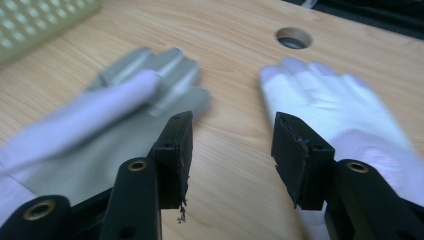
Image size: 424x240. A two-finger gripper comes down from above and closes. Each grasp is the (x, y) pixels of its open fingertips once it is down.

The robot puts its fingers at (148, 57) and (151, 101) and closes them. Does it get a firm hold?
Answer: No

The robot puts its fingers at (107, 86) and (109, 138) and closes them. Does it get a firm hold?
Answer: Yes

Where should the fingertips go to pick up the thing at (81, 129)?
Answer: [[118, 79], [152, 134]]

